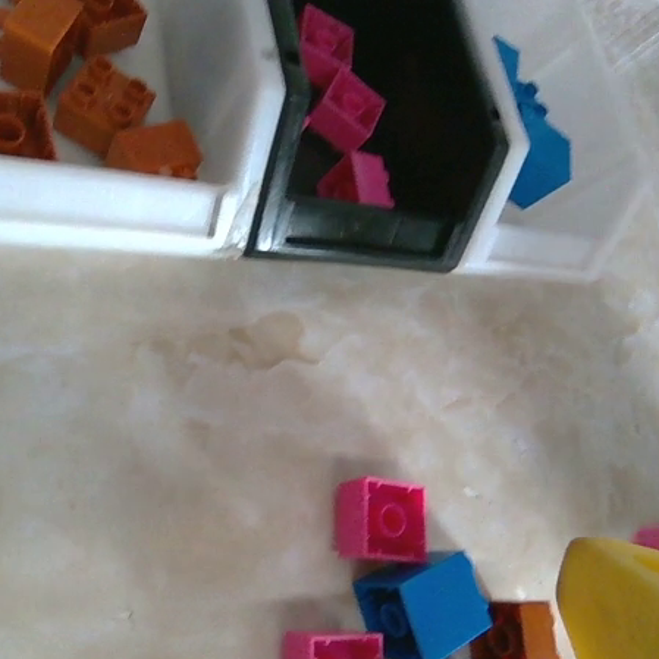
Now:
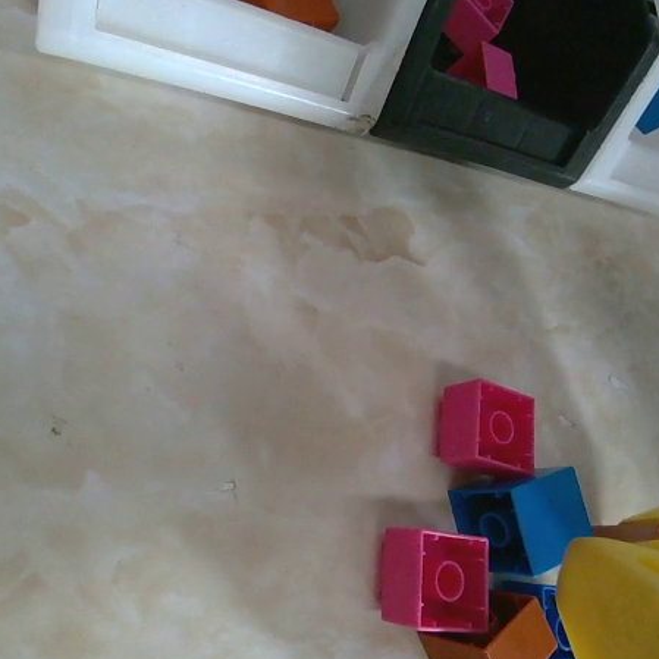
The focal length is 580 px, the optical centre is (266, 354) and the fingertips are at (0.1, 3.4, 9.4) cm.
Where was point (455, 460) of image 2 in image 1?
[352, 555]
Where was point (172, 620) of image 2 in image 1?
out of view
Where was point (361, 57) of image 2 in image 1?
[220, 197]
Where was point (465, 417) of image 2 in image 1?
[356, 514]
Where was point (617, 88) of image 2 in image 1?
[474, 187]
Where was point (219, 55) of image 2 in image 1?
[80, 217]
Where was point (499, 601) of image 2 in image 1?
out of view
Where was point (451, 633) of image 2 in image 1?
out of view
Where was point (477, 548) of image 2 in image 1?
[371, 645]
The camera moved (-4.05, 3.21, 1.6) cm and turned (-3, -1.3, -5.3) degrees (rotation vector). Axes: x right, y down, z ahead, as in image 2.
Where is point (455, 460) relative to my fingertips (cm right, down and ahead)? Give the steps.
In image 1: (352, 555)
Lens distortion: small
Corrected for the turn = (352, 555) rotated by (3, 1.3, 5.3) degrees = (347, 530)
Parallax in x = 347 - 455 = -108 px
Pixels from centre = 347 - 266 = 81 px
Depth = (focal length · move right - pixels from centre · move ahead) / parallax = (580 · (-4.05) - 81 · 1.6) / (-108) = (-2349 - 129.6) / (-108) = -2478.6 / (-108) = 22.9 cm
Right of the camera = (x - centre x) · depth / focal length = (455 - 266) · 22.9 / 580 = 7.5 cm
Down from the camera = (y - centre y) · depth / focal length = (460 - 354) · 22.9 / 580 = 4.2 cm
From the fingertips = (right, down, depth) - fingertips = (7.5, 4.2, 22.9) - (0.1, 3.4, 9.4) = (7.4, 0.8, 13.5) cm
Would the fingertips close on that exact spot? no
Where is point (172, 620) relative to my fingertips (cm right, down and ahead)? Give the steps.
In image 1: out of view, so can't triangulate
Estimated depth ≈ 17.2 cm
Right of the camera = (x - centre x) · depth / focal length = (172 - 266) · 17.2 / 580 = -2.8 cm
Down from the camera = (y - centre y) · depth / focal length = (620 - 354) · 17.2 / 580 = 7.9 cm
From the fingertips = (right, down, depth) - fingertips = (-2.8, 7.9, 17.2) - (0.1, 3.4, 9.4) = (-2.9, 4.5, 7.8) cm
Would the fingertips close on that exact spot? no
